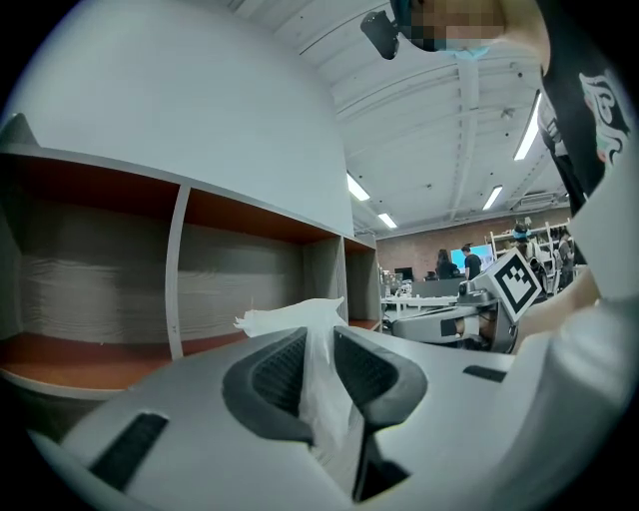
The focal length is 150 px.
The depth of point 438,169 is 2.05 meters.
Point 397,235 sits 4.85 meters from the camera.
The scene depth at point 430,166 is 2.02 meters.
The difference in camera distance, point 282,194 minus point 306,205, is -0.08 meters.
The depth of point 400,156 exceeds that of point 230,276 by 1.63 meters.
